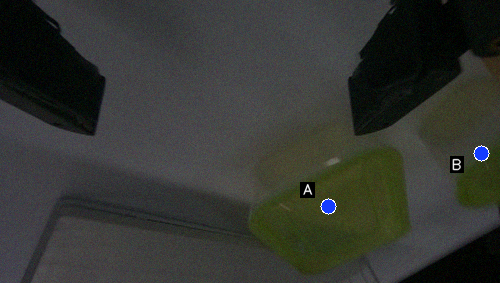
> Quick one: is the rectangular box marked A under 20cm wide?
yes
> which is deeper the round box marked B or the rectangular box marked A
the rectangular box
